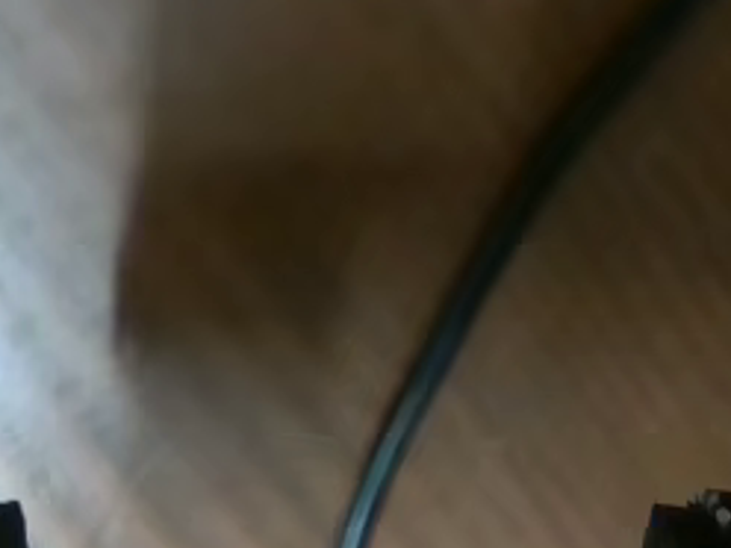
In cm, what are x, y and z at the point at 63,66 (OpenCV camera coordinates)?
(-3.6, -2.5, 11.1)

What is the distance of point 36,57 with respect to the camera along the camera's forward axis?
0.361 ft

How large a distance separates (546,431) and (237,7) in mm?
71

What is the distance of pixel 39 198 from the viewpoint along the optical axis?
115 mm

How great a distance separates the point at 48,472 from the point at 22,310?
2.3 cm

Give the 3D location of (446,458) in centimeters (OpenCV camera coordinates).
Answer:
(1.1, 2.5, 13.4)

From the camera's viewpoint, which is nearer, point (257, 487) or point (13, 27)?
point (13, 27)

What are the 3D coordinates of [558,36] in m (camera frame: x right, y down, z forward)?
(0.024, -0.030, 0.118)

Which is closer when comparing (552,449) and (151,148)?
(151,148)

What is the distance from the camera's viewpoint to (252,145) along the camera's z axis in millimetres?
117

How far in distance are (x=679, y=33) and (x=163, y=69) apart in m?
0.064

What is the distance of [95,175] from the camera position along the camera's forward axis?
115mm

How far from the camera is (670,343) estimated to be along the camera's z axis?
0.134m

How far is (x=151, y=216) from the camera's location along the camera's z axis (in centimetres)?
11.8

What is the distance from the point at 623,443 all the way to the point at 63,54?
9.1 centimetres

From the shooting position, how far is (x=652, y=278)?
0.130 m

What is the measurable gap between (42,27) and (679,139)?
0.081 meters

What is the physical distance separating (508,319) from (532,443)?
0.063 ft

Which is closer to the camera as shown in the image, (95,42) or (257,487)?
(95,42)

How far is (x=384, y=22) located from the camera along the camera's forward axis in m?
0.115

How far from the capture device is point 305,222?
121 millimetres
